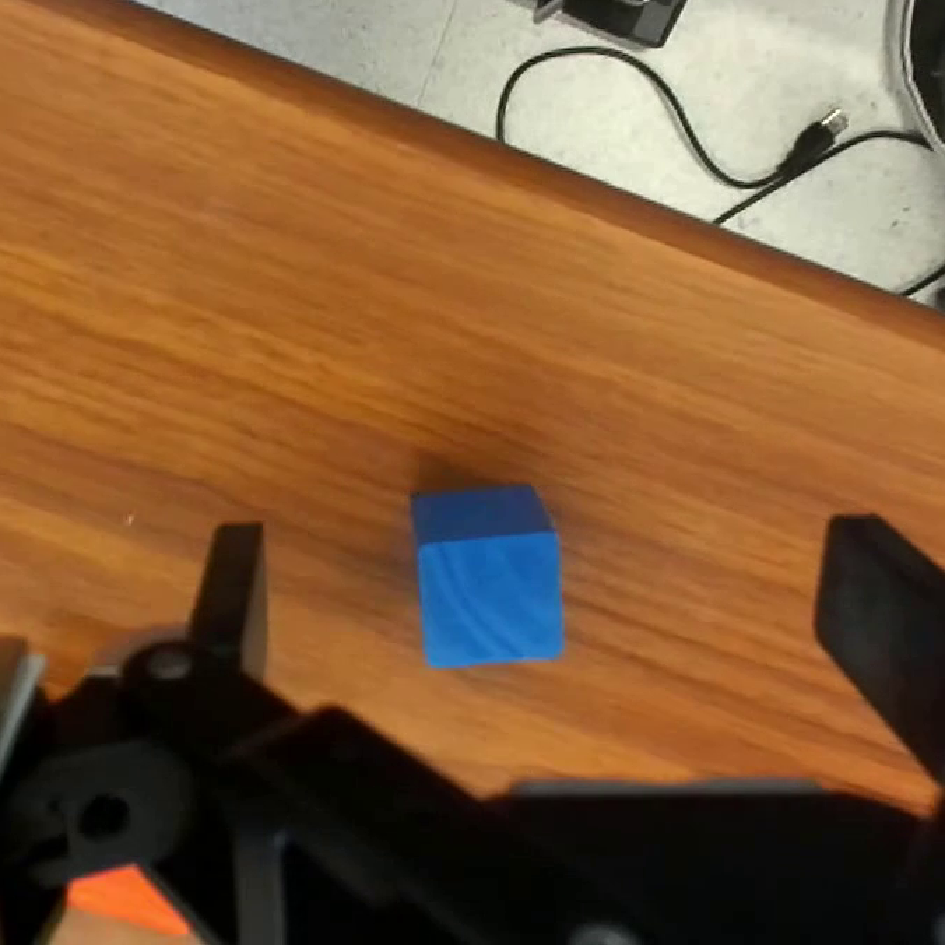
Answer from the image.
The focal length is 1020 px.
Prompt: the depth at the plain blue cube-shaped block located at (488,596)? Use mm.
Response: Approximately 211mm

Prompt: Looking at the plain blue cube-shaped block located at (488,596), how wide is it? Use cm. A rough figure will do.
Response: Approximately 3cm

